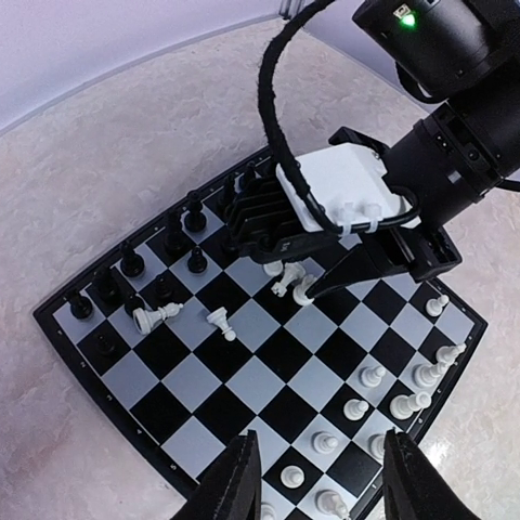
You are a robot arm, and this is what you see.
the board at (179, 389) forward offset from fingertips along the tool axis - 119 mm
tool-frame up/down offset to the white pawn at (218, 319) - down by 67 mm
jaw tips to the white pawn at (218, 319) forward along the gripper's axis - 159 mm
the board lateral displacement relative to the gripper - left by 96 mm
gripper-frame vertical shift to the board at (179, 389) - down by 101 mm
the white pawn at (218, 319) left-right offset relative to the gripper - left by 71 mm
